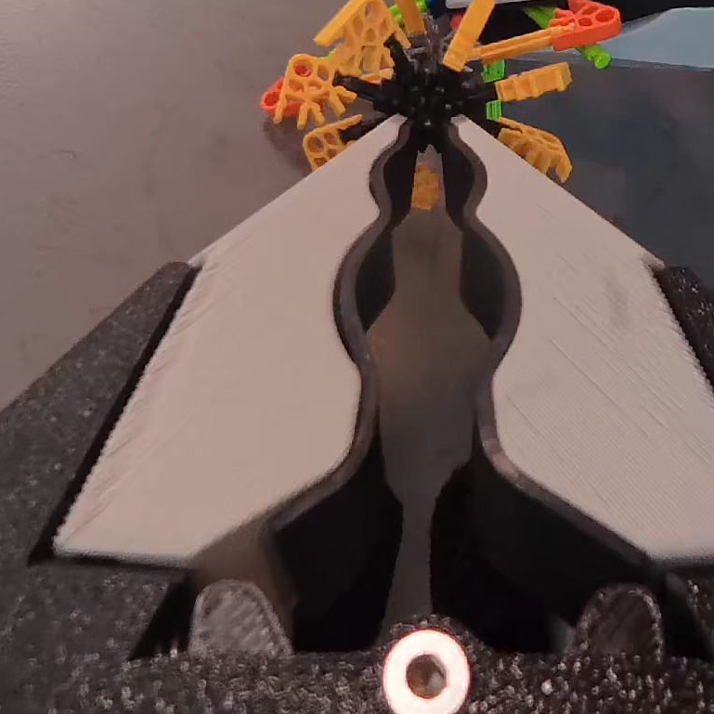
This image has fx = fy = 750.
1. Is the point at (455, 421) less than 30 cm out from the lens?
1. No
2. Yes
2
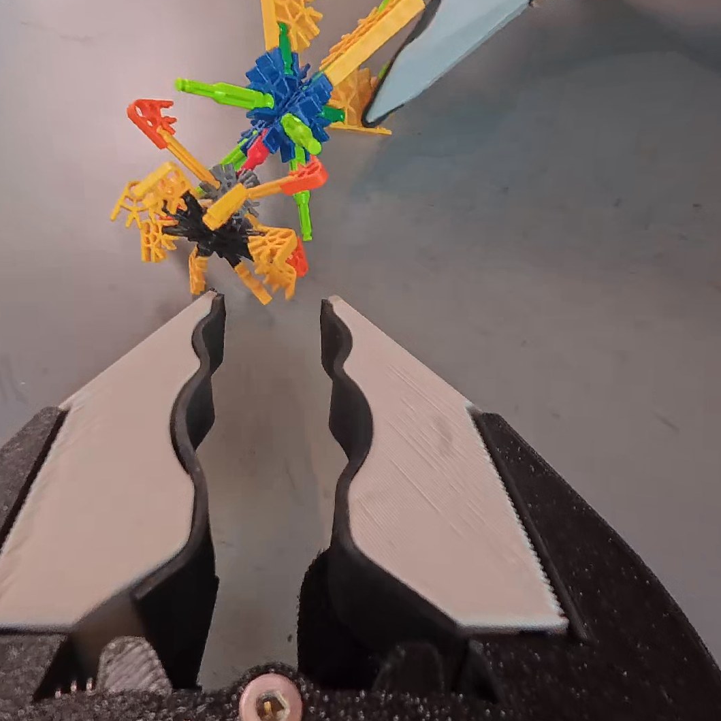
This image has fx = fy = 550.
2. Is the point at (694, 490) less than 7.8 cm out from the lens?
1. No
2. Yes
1
